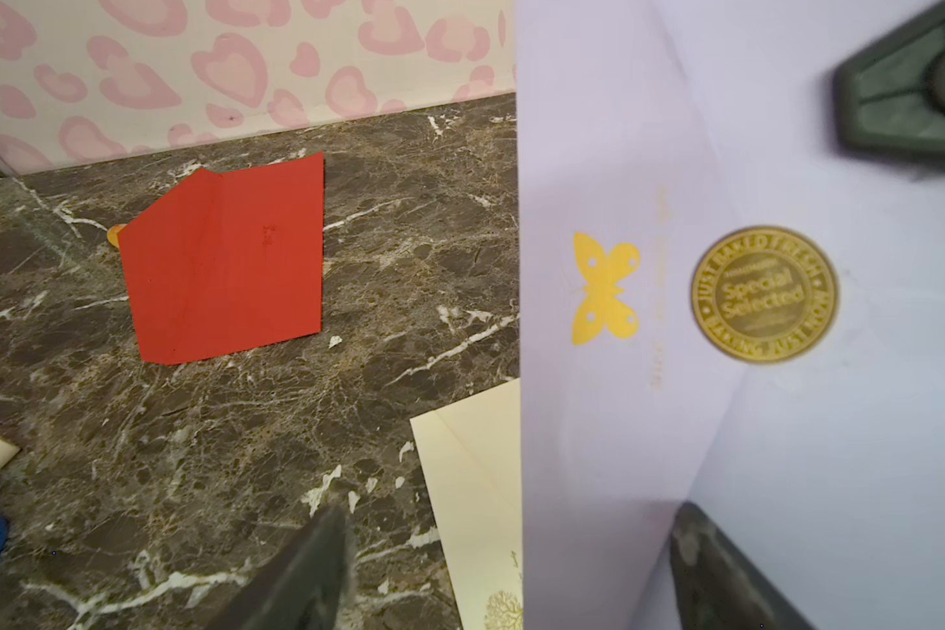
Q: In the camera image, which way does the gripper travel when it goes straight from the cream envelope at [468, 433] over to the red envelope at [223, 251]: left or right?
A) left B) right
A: A) left
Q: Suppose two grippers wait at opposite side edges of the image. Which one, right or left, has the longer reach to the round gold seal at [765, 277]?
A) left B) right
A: A) left
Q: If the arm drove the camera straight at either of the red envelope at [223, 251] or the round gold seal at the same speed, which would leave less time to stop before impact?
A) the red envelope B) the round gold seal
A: B) the round gold seal
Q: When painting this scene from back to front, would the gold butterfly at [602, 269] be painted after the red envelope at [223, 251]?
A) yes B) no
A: A) yes
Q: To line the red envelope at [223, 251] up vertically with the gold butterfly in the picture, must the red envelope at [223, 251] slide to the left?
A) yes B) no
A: B) no
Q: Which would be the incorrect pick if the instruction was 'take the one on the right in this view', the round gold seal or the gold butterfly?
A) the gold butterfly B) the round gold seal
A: A) the gold butterfly
